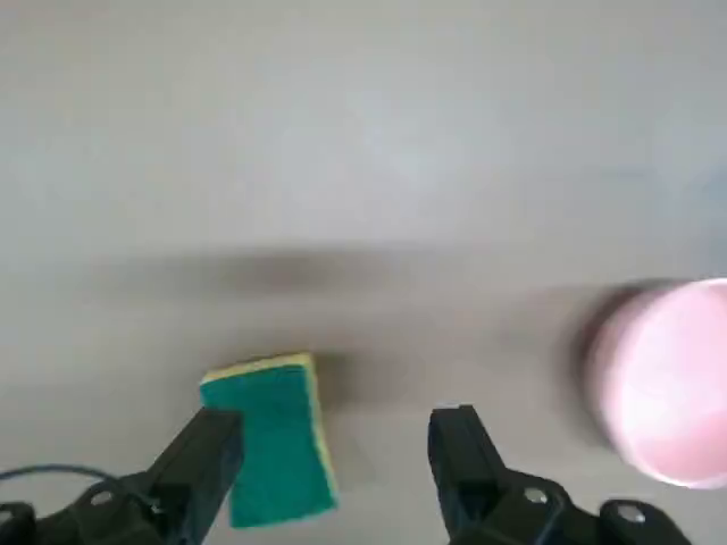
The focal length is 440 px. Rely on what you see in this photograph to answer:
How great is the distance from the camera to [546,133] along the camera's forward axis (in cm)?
29.2

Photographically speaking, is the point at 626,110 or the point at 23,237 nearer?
the point at 23,237

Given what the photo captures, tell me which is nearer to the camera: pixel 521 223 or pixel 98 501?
pixel 98 501

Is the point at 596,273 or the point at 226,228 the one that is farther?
the point at 596,273

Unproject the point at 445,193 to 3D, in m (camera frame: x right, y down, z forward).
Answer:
(0.052, -0.056, 0.292)

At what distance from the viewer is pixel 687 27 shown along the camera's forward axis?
29.0cm

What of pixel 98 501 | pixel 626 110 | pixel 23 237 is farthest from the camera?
pixel 626 110

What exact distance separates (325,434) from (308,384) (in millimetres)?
57

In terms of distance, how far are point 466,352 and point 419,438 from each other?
7.1 cm

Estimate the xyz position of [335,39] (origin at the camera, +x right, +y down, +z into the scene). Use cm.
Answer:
(-2.0, -14.9, 27.3)

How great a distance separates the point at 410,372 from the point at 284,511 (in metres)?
0.121

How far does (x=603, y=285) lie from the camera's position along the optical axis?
311mm

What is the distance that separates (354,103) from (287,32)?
0.059 m

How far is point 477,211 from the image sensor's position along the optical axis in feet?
0.970

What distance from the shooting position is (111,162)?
10.70 inches

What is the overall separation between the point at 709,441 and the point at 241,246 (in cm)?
34.4

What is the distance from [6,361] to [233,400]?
15.5 cm

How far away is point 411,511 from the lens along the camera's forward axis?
0.323 meters

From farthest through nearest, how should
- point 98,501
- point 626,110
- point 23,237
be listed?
1. point 626,110
2. point 23,237
3. point 98,501

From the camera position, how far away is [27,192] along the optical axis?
27.0 cm

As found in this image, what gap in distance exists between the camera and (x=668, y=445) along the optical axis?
0.991 feet

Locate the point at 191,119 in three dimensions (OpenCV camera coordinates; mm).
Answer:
(-109, -98, 272)

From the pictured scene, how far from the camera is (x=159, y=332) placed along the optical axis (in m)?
0.289
